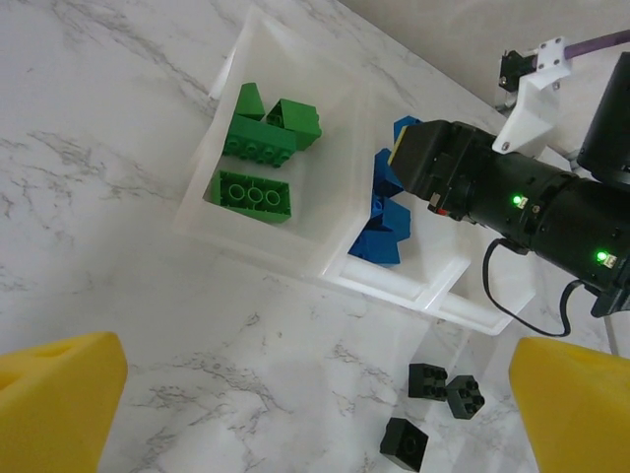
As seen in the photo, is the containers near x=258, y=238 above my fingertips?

Yes.

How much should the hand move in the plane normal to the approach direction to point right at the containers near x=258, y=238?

4.5 cm left, 7.1 cm down.

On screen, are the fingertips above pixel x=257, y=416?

Yes.

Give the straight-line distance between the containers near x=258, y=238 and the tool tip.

19.8 cm.

